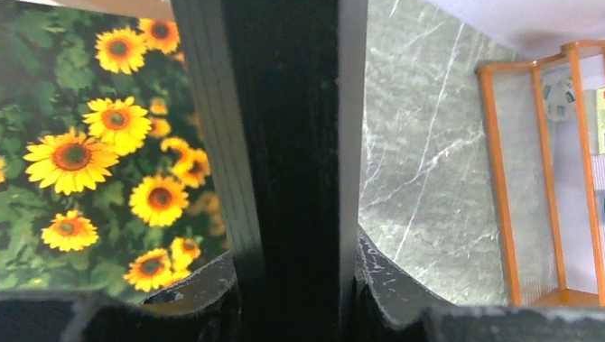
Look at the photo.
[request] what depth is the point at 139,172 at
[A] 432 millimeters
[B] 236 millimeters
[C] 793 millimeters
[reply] A
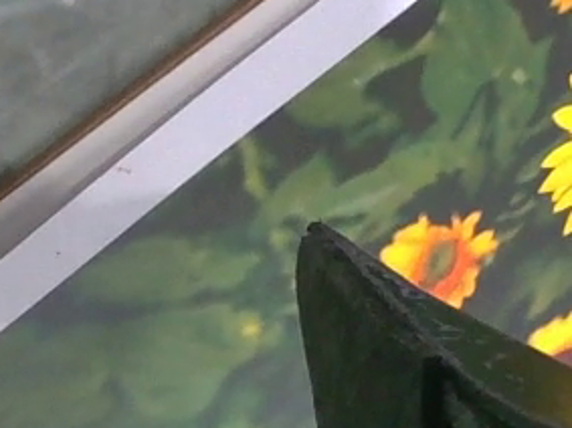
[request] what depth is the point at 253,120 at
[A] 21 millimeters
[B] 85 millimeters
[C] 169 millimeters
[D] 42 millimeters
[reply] C
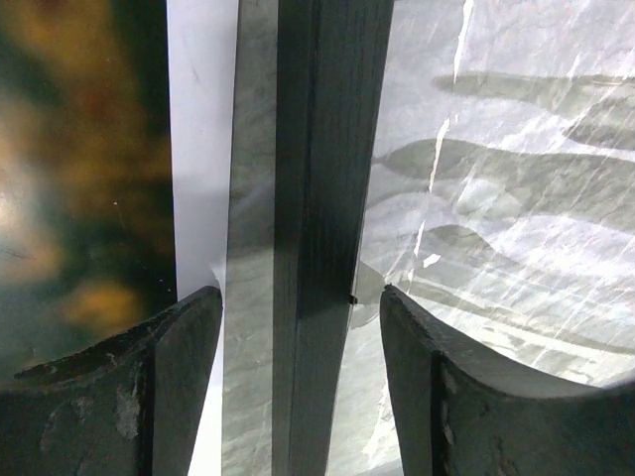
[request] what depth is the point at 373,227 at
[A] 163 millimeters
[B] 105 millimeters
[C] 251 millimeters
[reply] A
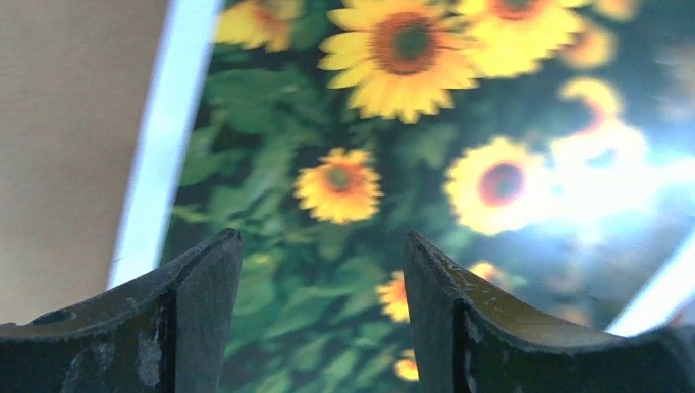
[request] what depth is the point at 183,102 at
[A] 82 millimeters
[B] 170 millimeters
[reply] B
